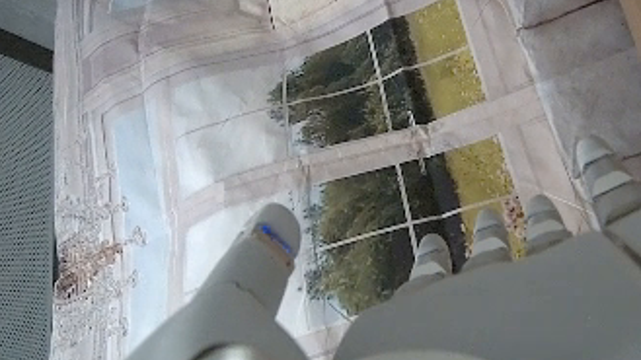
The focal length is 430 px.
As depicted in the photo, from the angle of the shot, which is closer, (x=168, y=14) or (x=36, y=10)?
(x=168, y=14)

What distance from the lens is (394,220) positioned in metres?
0.484

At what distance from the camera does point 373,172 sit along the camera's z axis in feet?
1.688

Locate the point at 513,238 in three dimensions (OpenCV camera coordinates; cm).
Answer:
(20.6, 5.8, 43.1)

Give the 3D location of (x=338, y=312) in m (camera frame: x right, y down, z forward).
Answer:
(0.023, 0.128, 0.472)

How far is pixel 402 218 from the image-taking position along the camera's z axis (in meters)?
0.483

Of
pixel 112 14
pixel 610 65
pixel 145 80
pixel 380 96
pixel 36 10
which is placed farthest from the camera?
pixel 36 10

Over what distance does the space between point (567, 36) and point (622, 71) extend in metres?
0.074

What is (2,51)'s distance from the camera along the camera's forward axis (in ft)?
4.769

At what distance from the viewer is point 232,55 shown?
0.660m

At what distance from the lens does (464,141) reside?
49.2cm

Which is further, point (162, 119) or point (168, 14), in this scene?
point (168, 14)

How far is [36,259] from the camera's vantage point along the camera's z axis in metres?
1.346

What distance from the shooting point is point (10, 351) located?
4.128 ft

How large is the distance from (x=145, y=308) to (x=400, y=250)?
0.349 meters

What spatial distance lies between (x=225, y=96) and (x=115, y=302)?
0.297 metres

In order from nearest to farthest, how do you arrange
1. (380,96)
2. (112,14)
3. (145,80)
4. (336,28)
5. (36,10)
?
(380,96) < (336,28) < (145,80) < (112,14) < (36,10)

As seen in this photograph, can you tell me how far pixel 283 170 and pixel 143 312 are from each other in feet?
0.831

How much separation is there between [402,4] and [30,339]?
1218 millimetres

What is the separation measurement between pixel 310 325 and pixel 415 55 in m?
0.328

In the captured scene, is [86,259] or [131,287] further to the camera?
[86,259]

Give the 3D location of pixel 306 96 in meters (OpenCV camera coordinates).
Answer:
(-0.012, -0.103, 0.588)

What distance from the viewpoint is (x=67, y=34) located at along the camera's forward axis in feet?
2.738
